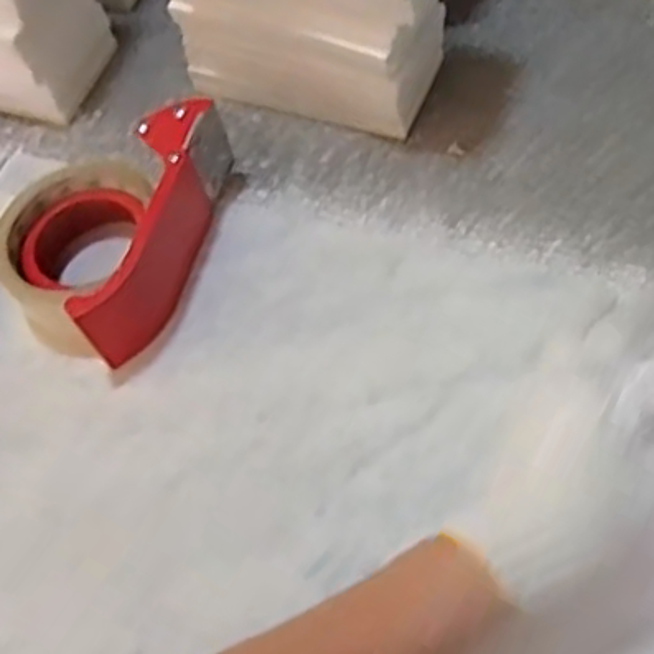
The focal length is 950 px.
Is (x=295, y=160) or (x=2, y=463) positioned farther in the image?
(x=295, y=160)

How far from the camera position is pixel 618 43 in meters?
0.61

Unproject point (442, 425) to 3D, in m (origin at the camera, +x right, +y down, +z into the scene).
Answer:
(0.059, 0.050, 0.482)

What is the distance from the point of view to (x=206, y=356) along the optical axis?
52.5 centimetres

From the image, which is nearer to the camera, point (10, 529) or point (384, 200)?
point (10, 529)

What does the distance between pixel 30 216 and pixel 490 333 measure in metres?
0.26

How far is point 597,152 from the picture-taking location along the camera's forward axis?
1.870 ft

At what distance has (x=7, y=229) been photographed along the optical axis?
1.790 ft

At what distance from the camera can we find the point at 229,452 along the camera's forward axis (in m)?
0.50

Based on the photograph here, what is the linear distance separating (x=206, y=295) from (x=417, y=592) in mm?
246

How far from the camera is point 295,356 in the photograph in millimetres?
518

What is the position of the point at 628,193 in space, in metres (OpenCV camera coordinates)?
(0.181, -0.080, 0.551)

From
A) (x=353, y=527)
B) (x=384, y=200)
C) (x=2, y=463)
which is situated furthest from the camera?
(x=384, y=200)

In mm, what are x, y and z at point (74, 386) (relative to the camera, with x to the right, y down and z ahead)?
(-133, 31, 530)

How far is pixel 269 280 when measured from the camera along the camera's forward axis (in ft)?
1.78

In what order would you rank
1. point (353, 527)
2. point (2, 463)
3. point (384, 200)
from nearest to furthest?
1. point (353, 527)
2. point (2, 463)
3. point (384, 200)

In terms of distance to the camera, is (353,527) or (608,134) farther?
(608,134)

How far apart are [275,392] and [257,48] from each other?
215mm

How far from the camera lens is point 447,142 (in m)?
0.59

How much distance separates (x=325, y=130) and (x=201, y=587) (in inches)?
11.52

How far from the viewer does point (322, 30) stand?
0.53 meters

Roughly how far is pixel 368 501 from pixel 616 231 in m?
0.22

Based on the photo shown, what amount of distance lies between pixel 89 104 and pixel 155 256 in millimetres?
190
